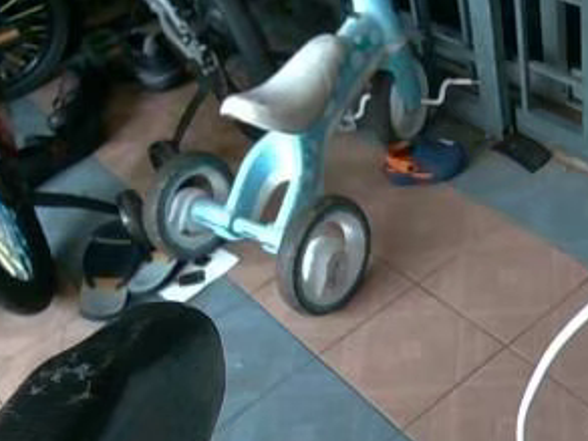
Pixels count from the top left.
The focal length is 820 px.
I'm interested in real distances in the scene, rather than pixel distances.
line length pixel (x=482, y=297) to pixel (x=111, y=236) = 0.6 meters
line length pixel (x=454, y=111) to pixel (x=184, y=200) = 0.5 meters
line length pixel (x=506, y=210) to pixel (x=355, y=27) = 0.4 meters
pixel (x=454, y=111) z-depth = 1.4 meters
pixel (x=184, y=200) camera depth = 1.3 meters
